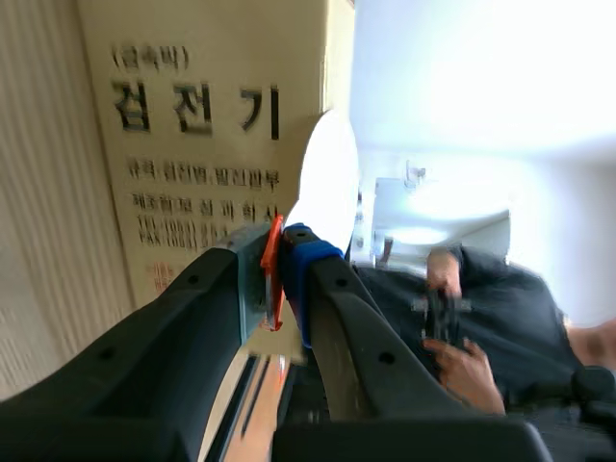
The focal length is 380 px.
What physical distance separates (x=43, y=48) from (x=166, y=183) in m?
0.064

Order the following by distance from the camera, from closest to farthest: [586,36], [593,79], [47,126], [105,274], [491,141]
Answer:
[47,126] < [105,274] < [586,36] < [593,79] < [491,141]

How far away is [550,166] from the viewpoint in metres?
2.556

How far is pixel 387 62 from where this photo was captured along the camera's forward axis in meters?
1.780

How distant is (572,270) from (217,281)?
2919 mm

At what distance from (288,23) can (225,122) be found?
0.139ft

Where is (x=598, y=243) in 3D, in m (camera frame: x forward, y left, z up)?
(2.432, -1.860, -0.100)

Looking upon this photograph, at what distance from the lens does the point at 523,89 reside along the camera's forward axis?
1825 mm

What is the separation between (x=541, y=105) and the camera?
6.363ft

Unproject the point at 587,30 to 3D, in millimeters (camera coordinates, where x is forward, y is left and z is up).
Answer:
(1417, -1044, 757)

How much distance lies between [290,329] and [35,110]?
0.138 m

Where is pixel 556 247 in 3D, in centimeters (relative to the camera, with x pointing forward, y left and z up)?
(247.5, -161.3, -12.7)

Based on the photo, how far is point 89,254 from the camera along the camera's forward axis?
0.169 m

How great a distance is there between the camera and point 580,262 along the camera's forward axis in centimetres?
243.4

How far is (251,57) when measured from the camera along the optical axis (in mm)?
134

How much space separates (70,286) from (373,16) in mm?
1645

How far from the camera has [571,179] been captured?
2.523m

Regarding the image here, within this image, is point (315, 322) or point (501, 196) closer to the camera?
point (315, 322)

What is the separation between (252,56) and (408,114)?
2258 millimetres

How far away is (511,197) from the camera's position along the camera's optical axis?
2571mm

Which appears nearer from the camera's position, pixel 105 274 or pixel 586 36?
pixel 105 274

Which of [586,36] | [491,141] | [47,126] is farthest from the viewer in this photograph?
[491,141]

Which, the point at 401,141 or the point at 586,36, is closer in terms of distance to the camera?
the point at 586,36
